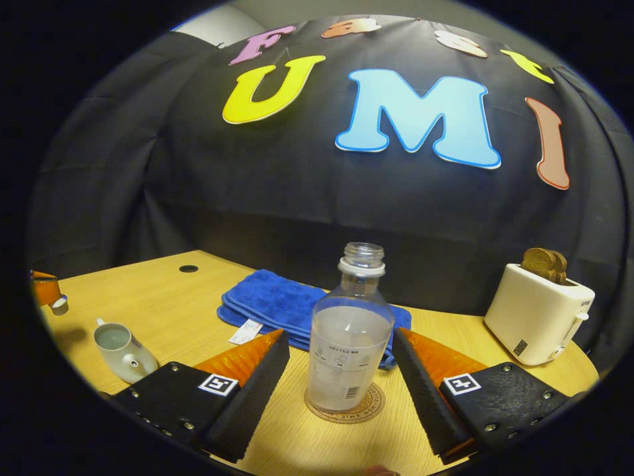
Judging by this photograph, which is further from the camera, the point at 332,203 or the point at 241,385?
the point at 332,203

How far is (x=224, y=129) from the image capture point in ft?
1.737

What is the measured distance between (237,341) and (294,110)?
1.860 feet

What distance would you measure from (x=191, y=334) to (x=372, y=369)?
272 mm

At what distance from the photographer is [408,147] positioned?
36.0cm

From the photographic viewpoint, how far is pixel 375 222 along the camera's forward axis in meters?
0.414

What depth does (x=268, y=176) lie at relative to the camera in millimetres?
495

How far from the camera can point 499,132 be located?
0.264m

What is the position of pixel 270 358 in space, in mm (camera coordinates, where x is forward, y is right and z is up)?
(100, -29, -77)

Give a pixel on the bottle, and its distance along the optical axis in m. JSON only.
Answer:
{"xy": [349, 344], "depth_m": 0.114}

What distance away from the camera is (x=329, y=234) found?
0.460 meters

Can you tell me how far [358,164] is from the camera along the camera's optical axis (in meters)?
0.406

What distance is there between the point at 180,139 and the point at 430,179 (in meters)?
0.831

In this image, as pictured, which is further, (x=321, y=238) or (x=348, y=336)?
(x=321, y=238)

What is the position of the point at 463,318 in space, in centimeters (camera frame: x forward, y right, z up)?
(35.1, 31.7, -20.3)

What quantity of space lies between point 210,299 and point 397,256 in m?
0.400

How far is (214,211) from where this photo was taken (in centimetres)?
59.1
